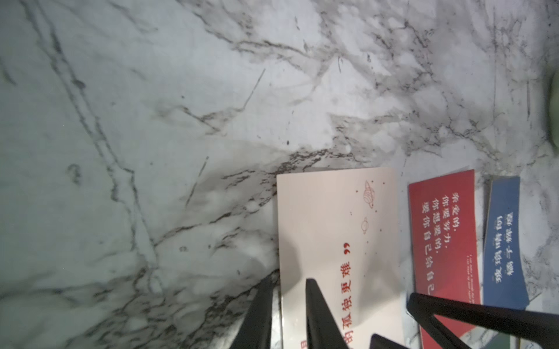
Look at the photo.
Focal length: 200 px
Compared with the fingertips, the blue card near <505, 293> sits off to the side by 23.1 centimeters to the right.
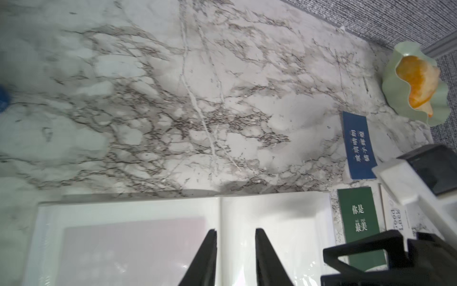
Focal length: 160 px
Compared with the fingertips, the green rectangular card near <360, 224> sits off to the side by 24.9 centimeters to the right.
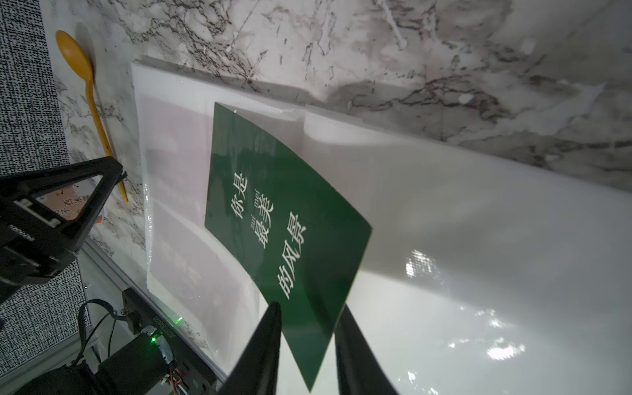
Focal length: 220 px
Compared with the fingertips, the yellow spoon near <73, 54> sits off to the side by 25.6 centimeters to the left.
